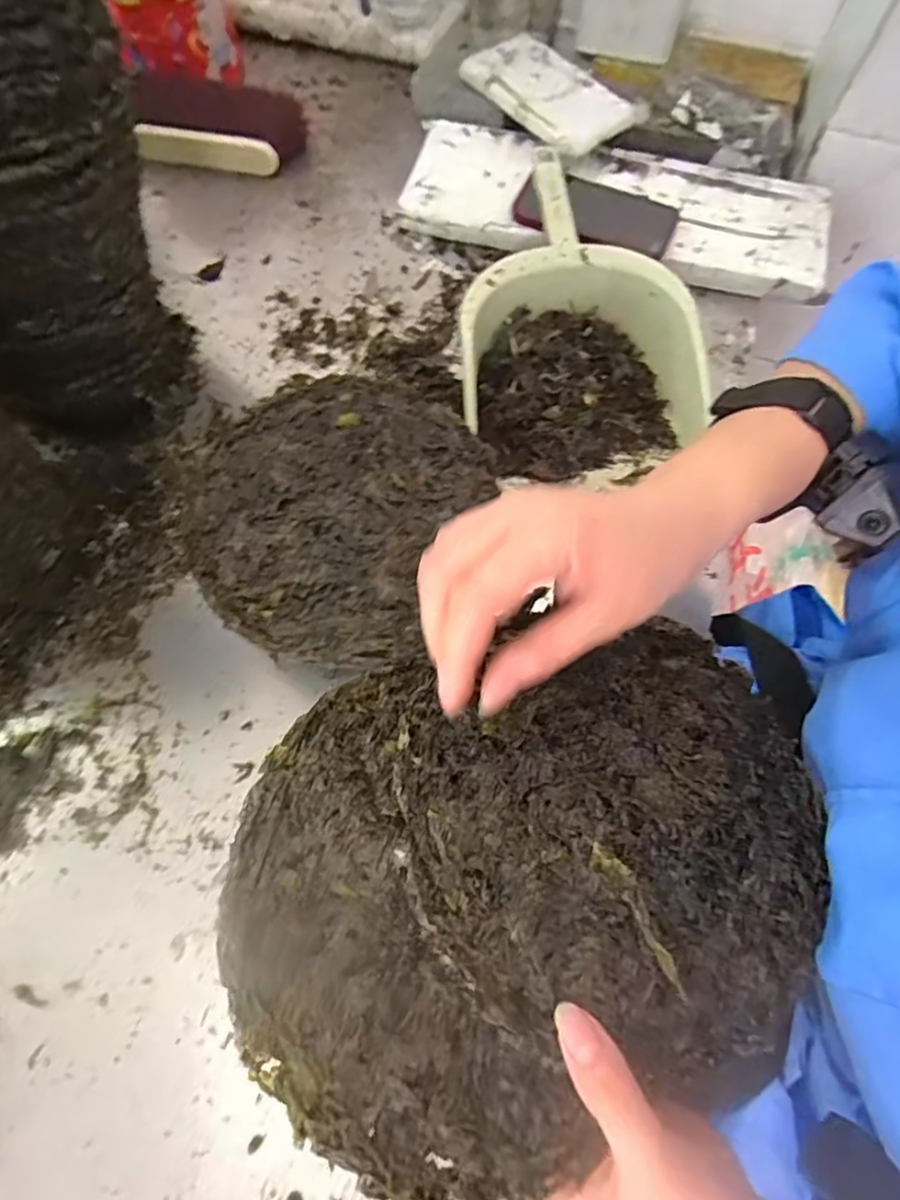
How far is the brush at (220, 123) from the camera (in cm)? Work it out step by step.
Opposite edges: (135, 113), (307, 137)
Real span across the view ≈ 20.1 cm
Span in pixels = √((307 - 135)² + (137 - 113)²) = 174 px
Focal length ≈ 590 px
Distance from the camera = focal length · real span / span in pixels = 590 · 20.1 / 174 = 68.2 cm
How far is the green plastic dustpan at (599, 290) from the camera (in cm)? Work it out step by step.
Opposite edges: (542, 151), (682, 446)
Real span across the view ≈ 31.2 cm
Span in pixels = √((682 - 542)² + (446 - 151)²) = 327 px
Distance from the camera = focal length · real span / span in pixels = 590 · 31.2 / 327 = 56.3 cm
